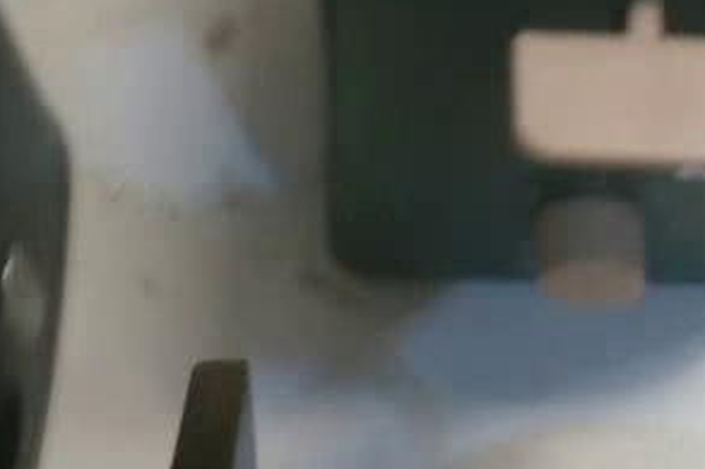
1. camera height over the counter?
38.0 cm
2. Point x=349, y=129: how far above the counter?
8.9 cm
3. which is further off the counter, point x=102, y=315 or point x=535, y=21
point x=535, y=21
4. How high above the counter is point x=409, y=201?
5.4 cm
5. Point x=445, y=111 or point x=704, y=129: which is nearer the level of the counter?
point x=445, y=111
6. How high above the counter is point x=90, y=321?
0.0 cm
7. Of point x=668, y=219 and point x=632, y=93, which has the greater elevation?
point x=632, y=93
